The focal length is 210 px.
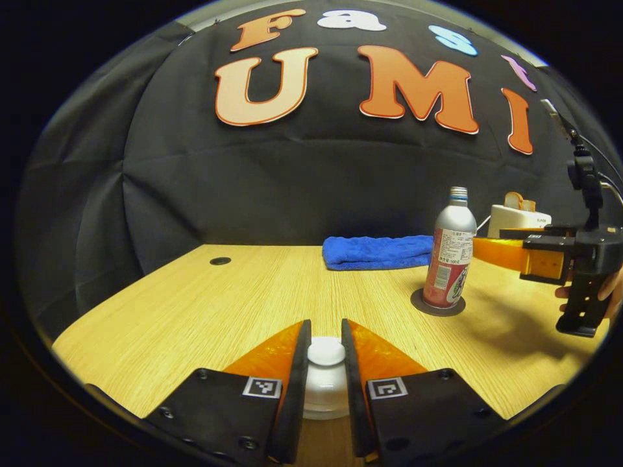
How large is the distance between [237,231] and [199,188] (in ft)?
0.647

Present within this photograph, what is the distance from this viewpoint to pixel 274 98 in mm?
453

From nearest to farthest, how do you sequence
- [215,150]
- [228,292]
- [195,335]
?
1. [195,335]
2. [228,292]
3. [215,150]

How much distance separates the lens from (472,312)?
0.733ft

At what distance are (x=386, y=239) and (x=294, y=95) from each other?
1.702ft

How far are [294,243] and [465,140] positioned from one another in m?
0.616

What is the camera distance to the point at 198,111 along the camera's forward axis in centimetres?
47.0

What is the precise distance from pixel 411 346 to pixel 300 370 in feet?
0.592

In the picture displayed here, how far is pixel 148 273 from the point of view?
0.571 m

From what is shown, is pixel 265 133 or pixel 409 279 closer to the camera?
pixel 409 279

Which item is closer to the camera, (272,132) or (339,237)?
(272,132)

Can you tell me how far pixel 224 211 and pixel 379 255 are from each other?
0.461 m

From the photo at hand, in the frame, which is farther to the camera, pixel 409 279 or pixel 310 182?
pixel 310 182

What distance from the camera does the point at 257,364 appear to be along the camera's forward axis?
0.085 meters

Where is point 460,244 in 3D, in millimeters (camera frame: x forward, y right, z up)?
(219, 193, -16)

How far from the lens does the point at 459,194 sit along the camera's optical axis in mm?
220

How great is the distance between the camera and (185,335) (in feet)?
0.688

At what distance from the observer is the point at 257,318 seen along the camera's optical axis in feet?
0.898

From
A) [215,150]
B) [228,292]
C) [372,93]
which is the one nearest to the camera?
[228,292]

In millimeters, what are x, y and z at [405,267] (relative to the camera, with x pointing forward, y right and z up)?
(424, 209, -86)

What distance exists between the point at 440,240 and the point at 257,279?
0.348m

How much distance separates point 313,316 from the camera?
0.279m

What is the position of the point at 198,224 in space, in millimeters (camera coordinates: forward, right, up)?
(609, -371, 34)
